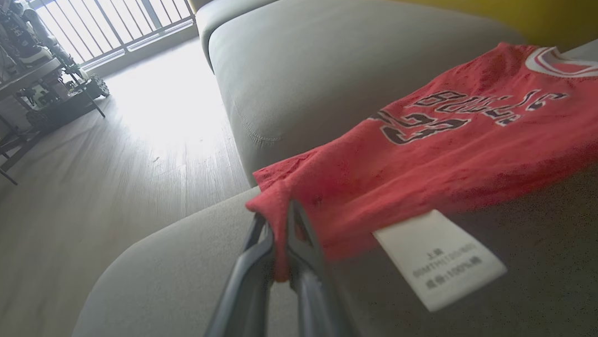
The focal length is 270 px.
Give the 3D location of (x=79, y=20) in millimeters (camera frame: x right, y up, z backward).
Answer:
(-2251, 1522, -2519)

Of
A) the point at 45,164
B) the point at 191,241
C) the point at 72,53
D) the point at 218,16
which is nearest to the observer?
the point at 191,241

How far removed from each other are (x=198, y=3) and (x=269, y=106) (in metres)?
2.057

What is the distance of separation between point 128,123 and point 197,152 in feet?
2.541

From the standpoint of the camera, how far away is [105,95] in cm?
209.3

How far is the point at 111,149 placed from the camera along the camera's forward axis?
138.8 cm

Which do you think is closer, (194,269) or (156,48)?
(194,269)

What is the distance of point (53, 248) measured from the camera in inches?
36.30

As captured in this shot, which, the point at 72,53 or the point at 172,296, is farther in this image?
the point at 72,53

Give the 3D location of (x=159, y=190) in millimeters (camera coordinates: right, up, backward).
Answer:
(-539, -84, -1010)

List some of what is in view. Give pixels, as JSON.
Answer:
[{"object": "white care label", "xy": [438, 258]}]

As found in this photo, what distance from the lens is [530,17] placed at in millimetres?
514

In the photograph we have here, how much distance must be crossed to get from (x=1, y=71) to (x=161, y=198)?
209.7cm

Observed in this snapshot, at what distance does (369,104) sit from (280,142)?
0.541ft

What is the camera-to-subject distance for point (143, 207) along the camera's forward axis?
960 mm

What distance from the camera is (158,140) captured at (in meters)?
1.316

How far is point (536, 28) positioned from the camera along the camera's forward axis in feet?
1.692

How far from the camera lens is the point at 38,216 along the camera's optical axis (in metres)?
1.099
